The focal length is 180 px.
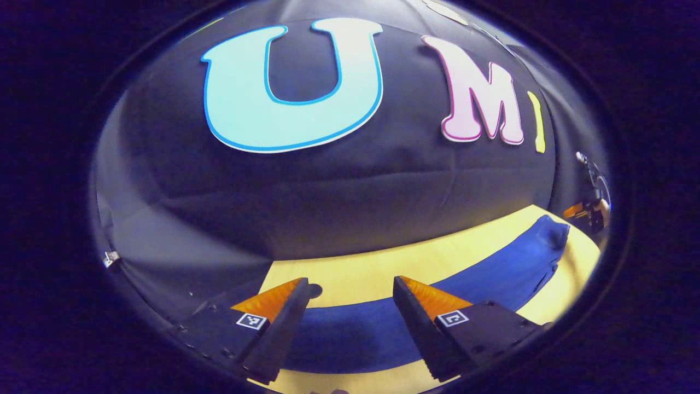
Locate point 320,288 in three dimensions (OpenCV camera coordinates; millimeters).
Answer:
(-66, 224, 346)

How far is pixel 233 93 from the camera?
0.17 metres

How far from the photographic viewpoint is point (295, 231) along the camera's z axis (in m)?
0.36

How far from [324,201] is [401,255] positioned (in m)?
0.27

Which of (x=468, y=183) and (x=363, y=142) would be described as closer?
(x=363, y=142)

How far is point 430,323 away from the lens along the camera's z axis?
0.207 ft

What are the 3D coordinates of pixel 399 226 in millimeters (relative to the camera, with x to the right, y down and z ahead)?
(119, 71, 404)

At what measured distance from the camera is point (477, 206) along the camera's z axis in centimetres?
41.0

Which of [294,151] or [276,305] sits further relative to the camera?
[294,151]

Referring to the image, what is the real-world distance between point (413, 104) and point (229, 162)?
0.34 m

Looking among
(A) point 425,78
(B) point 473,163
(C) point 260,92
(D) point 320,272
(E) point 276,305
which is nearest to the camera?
(E) point 276,305

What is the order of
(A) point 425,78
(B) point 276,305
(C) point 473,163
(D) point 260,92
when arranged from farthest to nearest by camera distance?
(C) point 473,163 > (A) point 425,78 > (D) point 260,92 > (B) point 276,305

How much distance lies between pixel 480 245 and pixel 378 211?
1.173 feet

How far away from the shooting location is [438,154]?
0.997ft

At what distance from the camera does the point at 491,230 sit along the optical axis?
0.45m

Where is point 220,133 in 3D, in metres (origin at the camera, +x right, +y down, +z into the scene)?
(-0.200, -0.118, 0.195)

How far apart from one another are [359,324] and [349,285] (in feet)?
0.39

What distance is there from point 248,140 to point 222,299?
1.545 feet

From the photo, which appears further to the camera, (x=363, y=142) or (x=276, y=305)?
(x=363, y=142)

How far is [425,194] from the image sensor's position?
0.35 metres

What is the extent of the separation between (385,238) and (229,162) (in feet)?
1.28

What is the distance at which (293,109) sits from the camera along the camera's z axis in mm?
219

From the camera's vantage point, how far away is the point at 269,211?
12.56 inches
